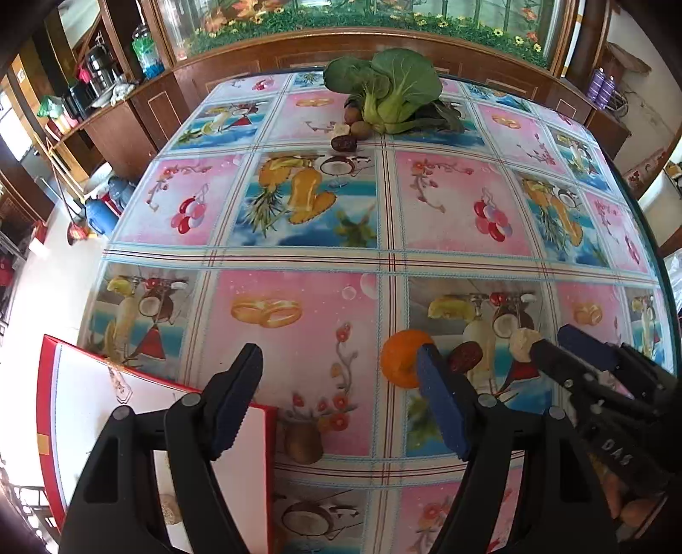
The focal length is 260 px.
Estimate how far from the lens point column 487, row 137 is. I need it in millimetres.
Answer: 254
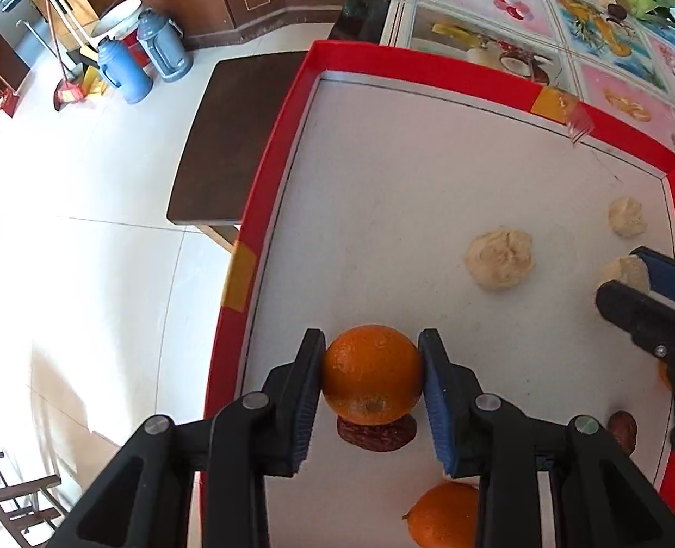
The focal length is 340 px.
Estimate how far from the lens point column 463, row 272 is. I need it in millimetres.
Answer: 135
